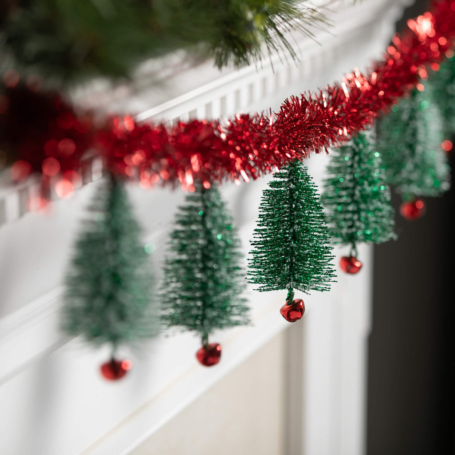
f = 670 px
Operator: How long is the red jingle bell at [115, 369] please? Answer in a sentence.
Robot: My estimate is 1.4 cm.
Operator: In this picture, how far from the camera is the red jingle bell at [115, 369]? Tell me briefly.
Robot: Close to 28.4 cm.
